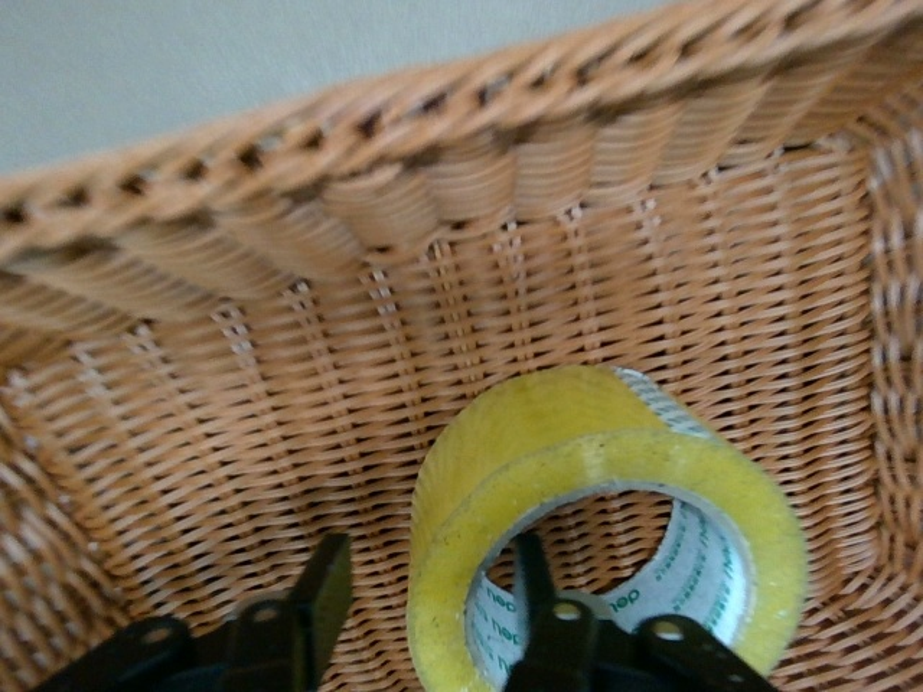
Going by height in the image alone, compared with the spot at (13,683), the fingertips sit higher.
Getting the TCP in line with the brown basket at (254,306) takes 5.3 cm to the left and 7.5 cm up.
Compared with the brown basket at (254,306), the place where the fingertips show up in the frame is lower.
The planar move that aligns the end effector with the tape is 3.1 cm to the right and 4.3 cm up.
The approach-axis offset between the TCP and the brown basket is 0.9 cm.
